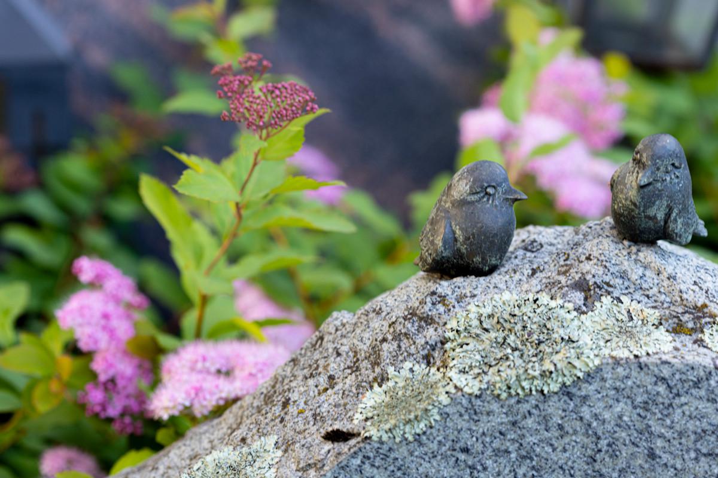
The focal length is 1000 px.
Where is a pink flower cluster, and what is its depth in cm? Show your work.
Location: (550, 123)
Edge pixels: (496, 86), (610, 205)
Span in pixels = sqrt((610 - 496)^2 + (205 - 86)^2) = 165 px
Actual span ≈ 12.4 cm
Depth = focal length * actual span / span in pixels = 1000 * 12.4 / 165 = 75.2 cm
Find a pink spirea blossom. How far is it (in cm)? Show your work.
Location: (108, 342)
Edge pixels: (94, 259), (125, 433)
Span in pixels = sqrt((125 - 94)^2 + (433 - 259)^2) = 177 px
Actual span ≈ 9.3 cm
Depth = focal length * actual span / span in pixels = 1000 * 9.3 / 177 = 52.5 cm
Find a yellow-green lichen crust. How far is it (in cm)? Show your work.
Location: (517, 346)
Edge pixels: (446, 349), (590, 343)
Span in pixels = sqrt((590 - 446)^2 + (349 - 343)^2) = 144 px
Actual span ≈ 6.1 cm
Depth = focal length * actual span / span in pixels = 1000 * 6.1 / 144 = 42.4 cm
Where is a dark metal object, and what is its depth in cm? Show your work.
Location: (470, 223)
Edge pixels: (443, 273), (500, 167)
Span in pixels = sqrt((500 - 443)^2 + (273 - 167)^2) = 120 px
Actual span ≈ 5.4 cm
Depth = focal length * actual span / span in pixels = 1000 * 5.4 / 120 = 45.0 cm
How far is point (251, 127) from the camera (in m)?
0.46
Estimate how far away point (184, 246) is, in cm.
52.6
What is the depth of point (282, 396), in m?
0.46
